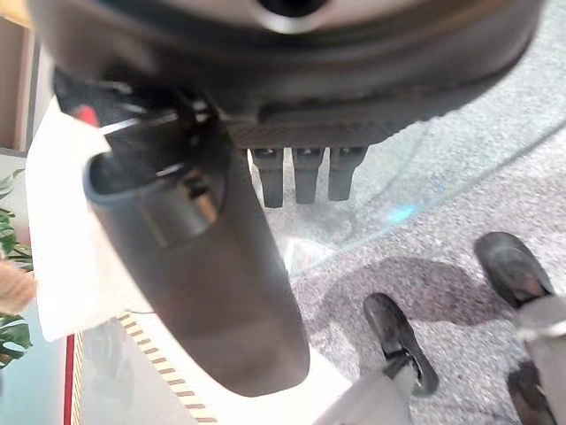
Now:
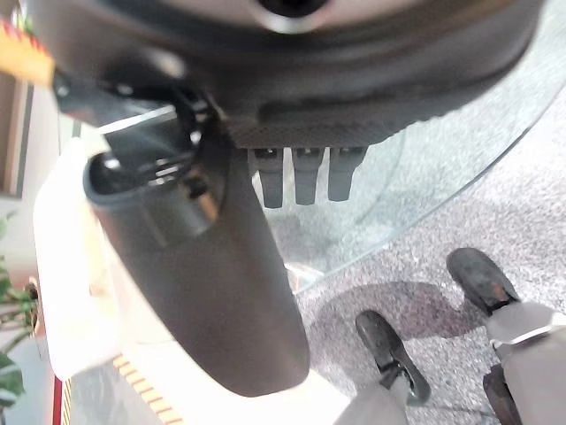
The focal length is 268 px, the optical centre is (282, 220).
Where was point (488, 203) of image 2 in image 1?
[531, 181]
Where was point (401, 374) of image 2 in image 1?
[409, 363]
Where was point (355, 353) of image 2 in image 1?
[359, 336]
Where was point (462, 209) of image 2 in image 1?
[500, 187]
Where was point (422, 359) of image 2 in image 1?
[433, 349]
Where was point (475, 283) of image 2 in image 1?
[505, 274]
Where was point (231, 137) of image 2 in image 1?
on the gripper
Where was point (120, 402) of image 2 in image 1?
[127, 360]
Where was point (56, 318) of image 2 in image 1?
[48, 278]
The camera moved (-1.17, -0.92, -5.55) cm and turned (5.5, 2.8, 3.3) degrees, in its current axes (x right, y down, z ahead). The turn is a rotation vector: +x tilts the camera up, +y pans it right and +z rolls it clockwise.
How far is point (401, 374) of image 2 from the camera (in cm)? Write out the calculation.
Match in image 1: (409, 363)
Lens distortion: small
Without the rotation = (409, 363) rotated by (-5.5, -2.8, -3.3) degrees = (409, 386)
Shift in y = 386 − 374 = 12 px
Pixels from centre = 386 − 220 = 166 px
Depth = (focal length × move down − pixels from centre × move ahead) / shift = (268 × (-0.92) − 166 × (-5.55)) / 12 = (-246.56 − (-921.3)) / 12 = 674.74 / 12 = 56.2 cm
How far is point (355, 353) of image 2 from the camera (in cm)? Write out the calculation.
Match in image 1: (359, 336)
Lens distortion: small
Without the rotation = (359, 336) rotated by (-5.5, -2.8, -3.3) degrees = (356, 362)
Shift in y = 362 − 353 = 9 px, too small to triangulate
Estimated depth ≈ 63.7 cm
